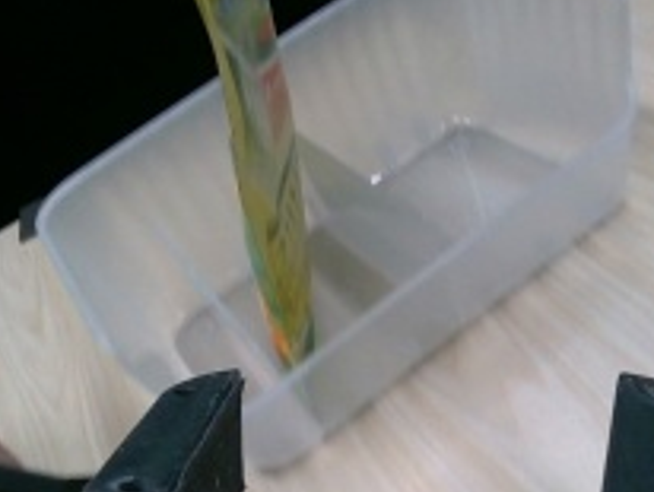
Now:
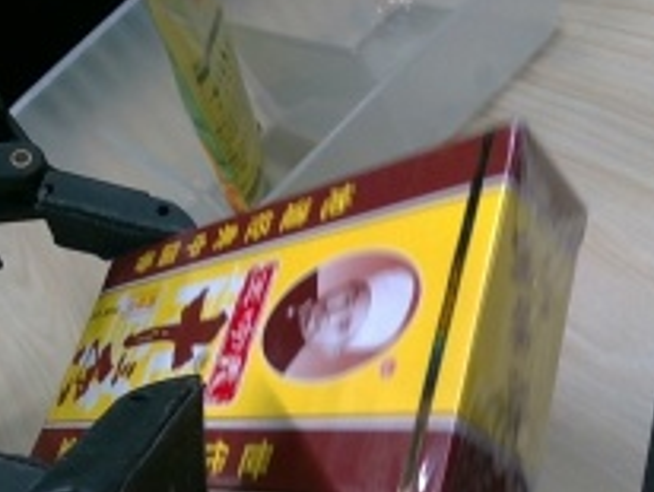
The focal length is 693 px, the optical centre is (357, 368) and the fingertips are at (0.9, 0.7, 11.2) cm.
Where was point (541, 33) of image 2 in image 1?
[607, 204]
